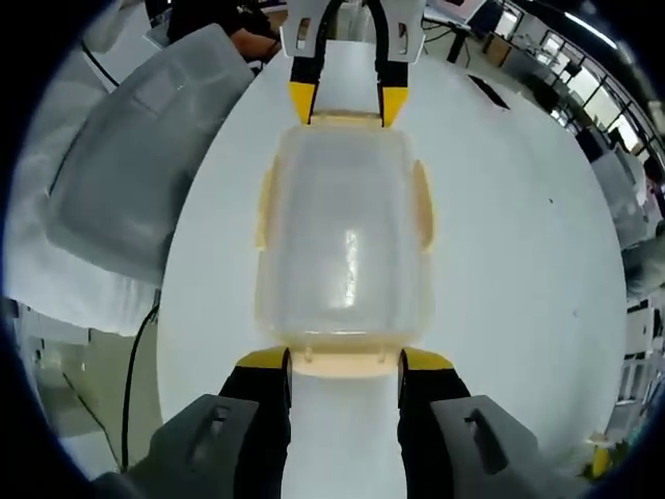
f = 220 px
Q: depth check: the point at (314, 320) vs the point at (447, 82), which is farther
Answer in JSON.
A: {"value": "point at (447, 82)"}
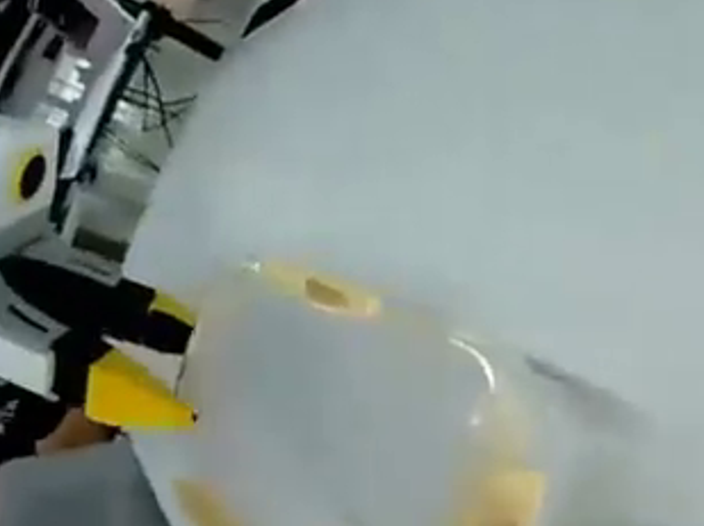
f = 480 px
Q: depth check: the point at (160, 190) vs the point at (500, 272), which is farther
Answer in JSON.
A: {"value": "point at (160, 190)"}
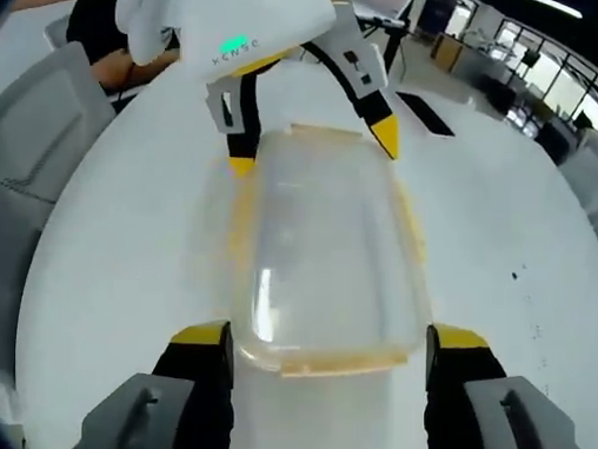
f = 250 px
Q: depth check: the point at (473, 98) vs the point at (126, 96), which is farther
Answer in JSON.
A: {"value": "point at (473, 98)"}
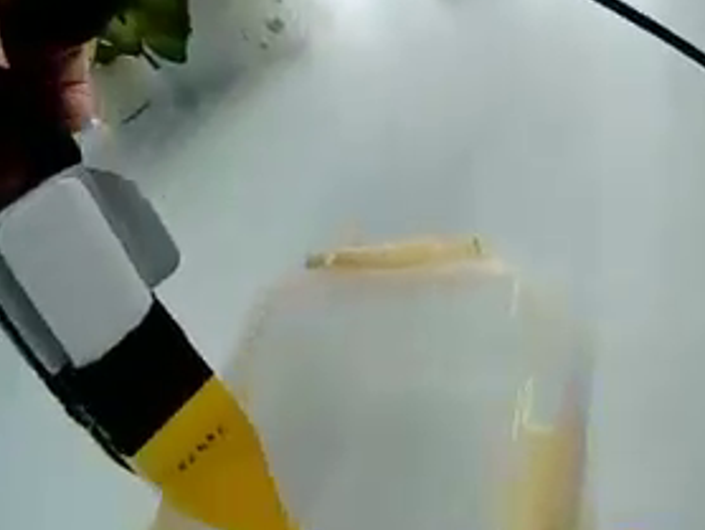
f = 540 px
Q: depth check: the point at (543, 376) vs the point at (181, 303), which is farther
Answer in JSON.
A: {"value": "point at (181, 303)"}
